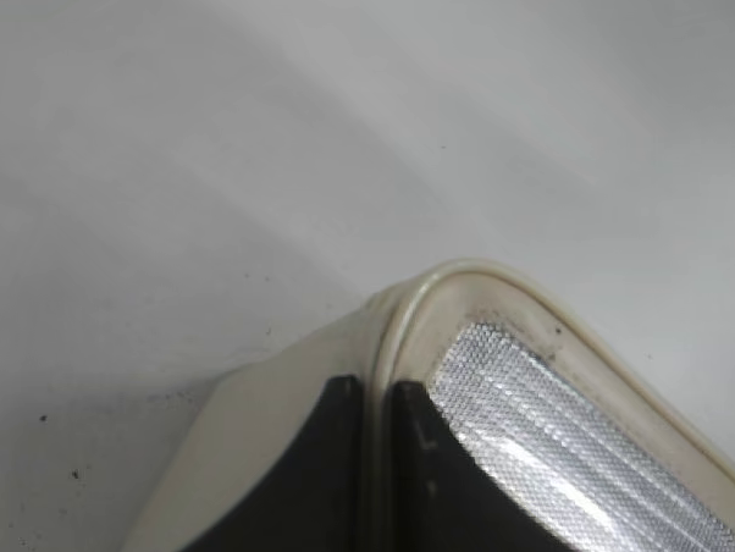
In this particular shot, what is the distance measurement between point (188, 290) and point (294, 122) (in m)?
0.10

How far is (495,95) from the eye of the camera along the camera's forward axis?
1.097ft

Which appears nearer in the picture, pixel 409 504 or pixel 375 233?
pixel 409 504

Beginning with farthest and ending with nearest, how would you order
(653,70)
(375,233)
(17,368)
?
(653,70)
(375,233)
(17,368)

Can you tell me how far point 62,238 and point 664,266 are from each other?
31.1 centimetres

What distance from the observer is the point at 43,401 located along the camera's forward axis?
0.21m

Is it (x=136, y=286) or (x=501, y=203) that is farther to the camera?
(x=501, y=203)

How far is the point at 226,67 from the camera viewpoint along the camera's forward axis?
27.2 centimetres

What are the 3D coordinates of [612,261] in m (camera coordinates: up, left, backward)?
(0.008, -0.135, -0.335)

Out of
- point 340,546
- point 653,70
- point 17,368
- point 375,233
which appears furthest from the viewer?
point 653,70

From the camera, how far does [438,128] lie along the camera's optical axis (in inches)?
12.27

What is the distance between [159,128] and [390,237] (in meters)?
0.11

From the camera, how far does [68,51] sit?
0.25 metres

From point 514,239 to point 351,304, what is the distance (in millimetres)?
101

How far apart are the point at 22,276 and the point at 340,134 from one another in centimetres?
14.8

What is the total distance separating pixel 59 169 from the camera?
0.763 feet

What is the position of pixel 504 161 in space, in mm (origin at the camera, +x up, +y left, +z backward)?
(62, -74, -324)

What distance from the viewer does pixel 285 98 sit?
28.0cm

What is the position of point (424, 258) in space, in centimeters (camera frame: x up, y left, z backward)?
(0.8, -2.7, -28.6)

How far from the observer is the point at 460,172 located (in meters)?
0.31

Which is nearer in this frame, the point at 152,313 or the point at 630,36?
the point at 152,313

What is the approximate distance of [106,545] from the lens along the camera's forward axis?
0.20m

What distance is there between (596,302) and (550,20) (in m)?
0.18
